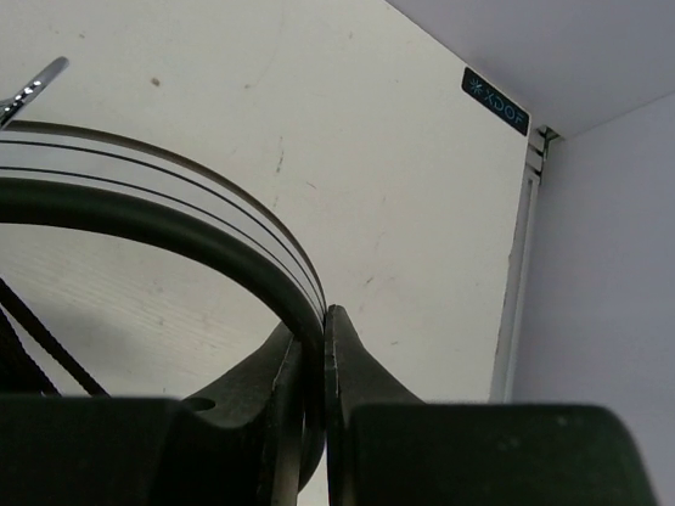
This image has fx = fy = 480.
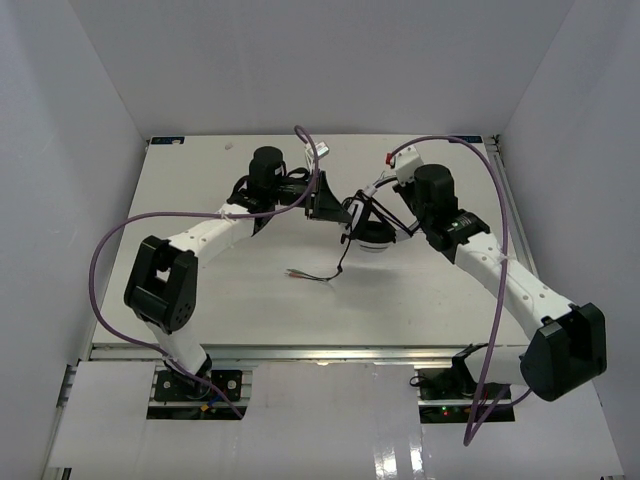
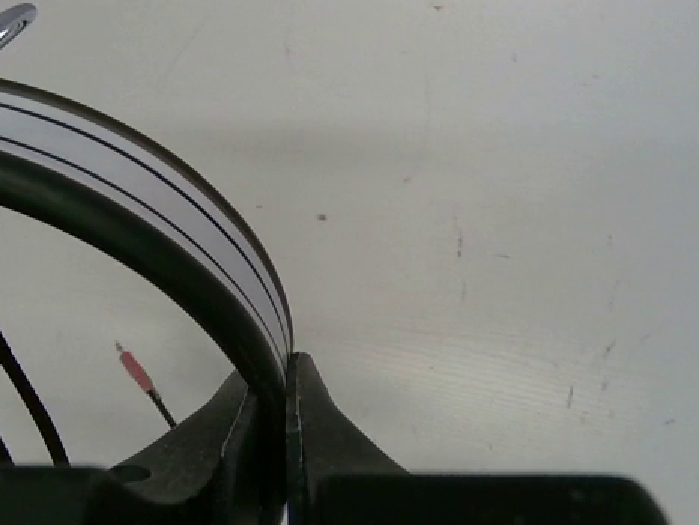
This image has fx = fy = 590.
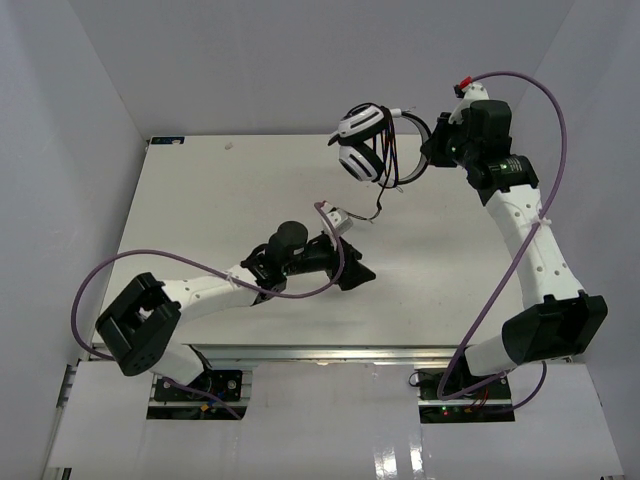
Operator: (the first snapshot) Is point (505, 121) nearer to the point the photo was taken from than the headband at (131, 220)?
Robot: No.
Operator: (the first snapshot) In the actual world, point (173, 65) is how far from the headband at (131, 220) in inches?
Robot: 13.5 inches.
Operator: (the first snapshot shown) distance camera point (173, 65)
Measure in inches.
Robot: 14.7 inches.
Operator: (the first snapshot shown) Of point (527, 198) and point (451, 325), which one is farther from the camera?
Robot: Point (527, 198).
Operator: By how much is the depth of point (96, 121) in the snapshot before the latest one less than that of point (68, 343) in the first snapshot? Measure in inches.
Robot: 7.6 inches.
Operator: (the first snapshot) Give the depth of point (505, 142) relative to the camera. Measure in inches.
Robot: 21.9 inches.
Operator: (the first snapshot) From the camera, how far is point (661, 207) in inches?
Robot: 18.5 inches.
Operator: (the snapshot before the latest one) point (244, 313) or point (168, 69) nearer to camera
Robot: Point (244, 313).
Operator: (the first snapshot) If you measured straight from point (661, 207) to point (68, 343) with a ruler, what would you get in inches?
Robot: 21.0 inches.
